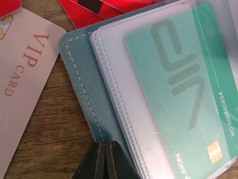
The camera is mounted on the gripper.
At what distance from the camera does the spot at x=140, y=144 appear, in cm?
Estimated at 9.4 centimeters.

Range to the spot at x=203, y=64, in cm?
That's 10.4 centimeters.

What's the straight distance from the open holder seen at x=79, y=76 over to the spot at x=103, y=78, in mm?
Roughly 10 millimeters.

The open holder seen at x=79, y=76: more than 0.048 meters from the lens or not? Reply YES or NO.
YES

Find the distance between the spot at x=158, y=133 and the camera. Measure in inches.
The spot at x=158, y=133 sits about 3.8 inches away.

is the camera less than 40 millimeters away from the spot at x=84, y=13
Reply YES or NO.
NO

